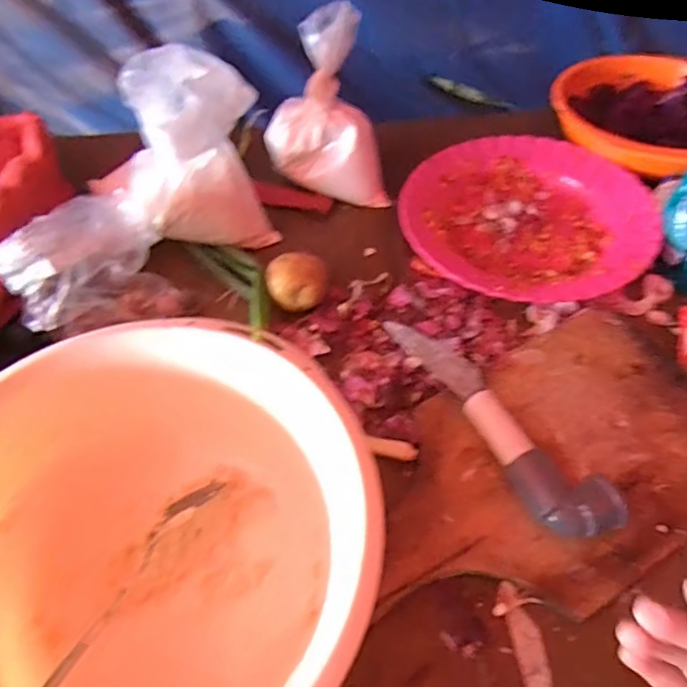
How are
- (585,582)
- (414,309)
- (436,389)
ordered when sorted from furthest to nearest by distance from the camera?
1. (414,309)
2. (436,389)
3. (585,582)

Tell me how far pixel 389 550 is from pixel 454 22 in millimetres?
726

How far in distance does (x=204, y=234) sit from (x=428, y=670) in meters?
0.36

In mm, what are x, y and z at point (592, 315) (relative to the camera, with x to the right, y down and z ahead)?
(197, -23, 451)

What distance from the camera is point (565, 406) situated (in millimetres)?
404

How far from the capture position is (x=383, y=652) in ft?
1.07

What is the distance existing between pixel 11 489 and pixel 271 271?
233 mm

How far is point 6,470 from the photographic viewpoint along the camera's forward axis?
1.107ft

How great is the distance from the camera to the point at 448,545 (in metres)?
0.35

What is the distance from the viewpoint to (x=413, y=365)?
436 millimetres

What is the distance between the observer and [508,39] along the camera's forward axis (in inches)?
31.27

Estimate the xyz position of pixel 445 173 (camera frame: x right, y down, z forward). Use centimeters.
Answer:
(10.0, -16.7, 55.8)

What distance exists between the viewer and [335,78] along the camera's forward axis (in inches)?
19.97

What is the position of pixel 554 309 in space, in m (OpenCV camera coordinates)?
(0.173, -0.028, 0.467)

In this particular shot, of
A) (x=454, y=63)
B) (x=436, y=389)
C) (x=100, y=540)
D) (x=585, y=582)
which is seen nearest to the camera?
(x=585, y=582)

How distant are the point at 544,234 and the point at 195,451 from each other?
357 mm

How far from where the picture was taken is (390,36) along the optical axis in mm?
788

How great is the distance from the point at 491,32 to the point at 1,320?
71.5 centimetres

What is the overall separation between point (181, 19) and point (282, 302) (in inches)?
20.03

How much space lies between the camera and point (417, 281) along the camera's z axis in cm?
49.6

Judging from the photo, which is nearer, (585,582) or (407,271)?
(585,582)

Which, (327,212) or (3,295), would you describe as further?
(327,212)

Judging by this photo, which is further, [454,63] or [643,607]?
[454,63]
